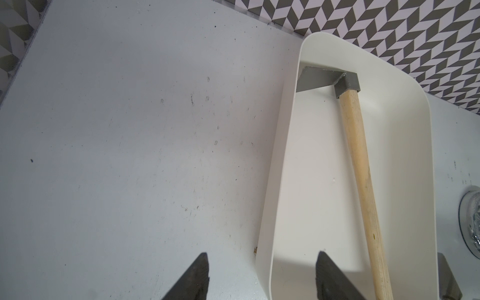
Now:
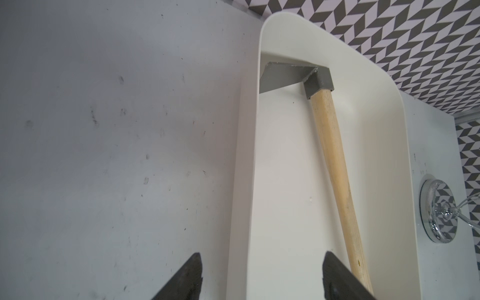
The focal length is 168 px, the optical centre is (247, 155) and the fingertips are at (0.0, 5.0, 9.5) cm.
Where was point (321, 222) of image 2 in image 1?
[341, 201]
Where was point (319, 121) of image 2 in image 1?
[345, 115]
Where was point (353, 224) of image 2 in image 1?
[370, 203]
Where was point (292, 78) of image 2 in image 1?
[324, 81]
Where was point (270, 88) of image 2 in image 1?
[305, 88]
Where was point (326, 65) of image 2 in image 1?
[355, 71]
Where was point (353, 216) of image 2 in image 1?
[371, 195]
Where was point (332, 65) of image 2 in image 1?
[360, 72]
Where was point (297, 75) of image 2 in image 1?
[329, 79]
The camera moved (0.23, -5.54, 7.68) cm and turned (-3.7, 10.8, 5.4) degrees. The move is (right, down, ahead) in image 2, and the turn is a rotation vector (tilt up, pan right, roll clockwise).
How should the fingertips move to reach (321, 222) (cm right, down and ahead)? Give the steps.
Same point in image 1: (341, 201)
Lens distortion: small
Without the rotation = (341, 201) rotated by (3.7, -10.8, -5.4) degrees = (305, 180)
Disparity in y = 180 - 222 = -42 px
Pixels from centre = 180 - 155 = 25 px
Depth = (focal length · move down - pixels from centre · move ahead) / disparity = (168 · (-5.54) - 25 · 7.68) / (-42) = (-930.72 - 192) / (-42) = -1122.72 / (-42) = 26.7 cm
Right of the camera ≈ 11.7 cm
Down from the camera ≈ 10.0 cm
Offset = (right, down, depth) - fingertips = (11.7, 10.0, 26.7) - (0.0, 5.0, 9.5) = (11.7, 5.0, 17.2) cm
Is that point where the fingertips would close? no
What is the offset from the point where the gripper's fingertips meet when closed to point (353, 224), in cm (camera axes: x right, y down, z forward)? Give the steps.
Same point in image 1: (370, 203)
Lens distortion: small
Without the rotation = (370, 203) rotated by (3.7, -10.8, -5.4) degrees = (328, 178)
Disparity in y = 178 - 224 = -46 px
Pixels from centre = 178 - 155 = 23 px
Depth = (focal length · move down - pixels from centre · move ahead) / disparity = (168 · (-5.54) - 23 · 7.68) / (-46) = (-930.72 - 176.64) / (-46) = -1107.36 / (-46) = 24.1 cm
Right of the camera ≈ 15.2 cm
Down from the camera ≈ 9.3 cm
Offset = (right, down, depth) - fingertips = (15.2, 9.3, 24.1) - (0.0, 5.0, 9.5) = (15.2, 4.3, 14.6) cm
Is that point where the fingertips would close? no
